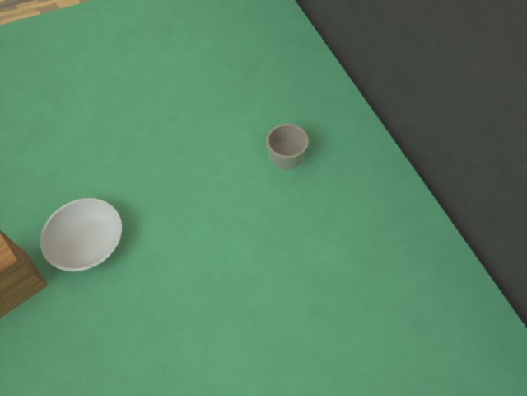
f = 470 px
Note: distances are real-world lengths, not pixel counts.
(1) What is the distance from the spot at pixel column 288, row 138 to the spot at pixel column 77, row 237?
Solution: 277mm.
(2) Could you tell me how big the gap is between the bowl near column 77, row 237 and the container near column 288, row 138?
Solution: 188mm.
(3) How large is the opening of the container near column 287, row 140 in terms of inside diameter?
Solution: 45mm.
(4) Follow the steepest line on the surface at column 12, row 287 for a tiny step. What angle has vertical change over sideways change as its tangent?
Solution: 90 deg.
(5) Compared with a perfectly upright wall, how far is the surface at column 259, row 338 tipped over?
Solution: 90 deg.
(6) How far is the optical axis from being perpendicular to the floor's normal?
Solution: 60 deg.
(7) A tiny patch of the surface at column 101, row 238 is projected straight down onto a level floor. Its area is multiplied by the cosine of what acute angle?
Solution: 0 deg.
